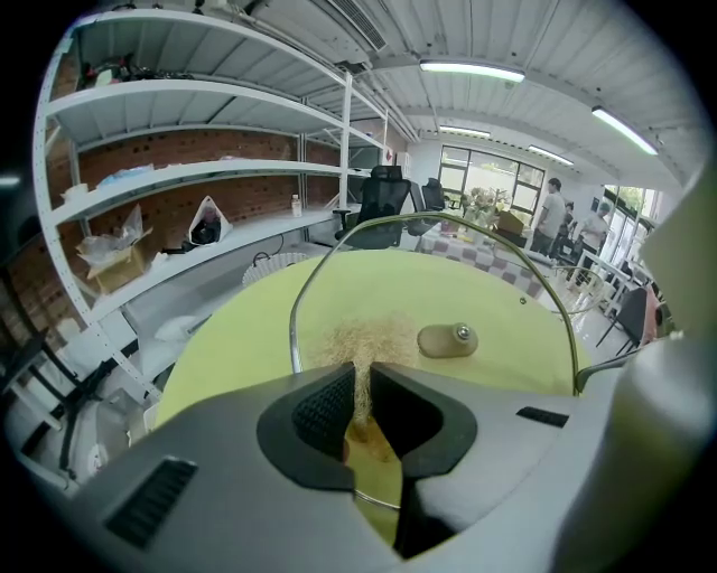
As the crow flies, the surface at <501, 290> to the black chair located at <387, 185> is 168.0 centimeters.
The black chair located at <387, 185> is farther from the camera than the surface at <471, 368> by 147.2 centimeters.
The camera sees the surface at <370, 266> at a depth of 33.8 centimeters.
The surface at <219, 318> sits 18.9 centimeters from the camera.
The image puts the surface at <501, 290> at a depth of 28.9 centimeters.
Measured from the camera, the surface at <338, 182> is 239.7 centimeters away.
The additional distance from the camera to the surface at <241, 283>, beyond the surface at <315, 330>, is 99.6 centimeters.
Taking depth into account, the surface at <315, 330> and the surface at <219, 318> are 13.9 centimeters apart.
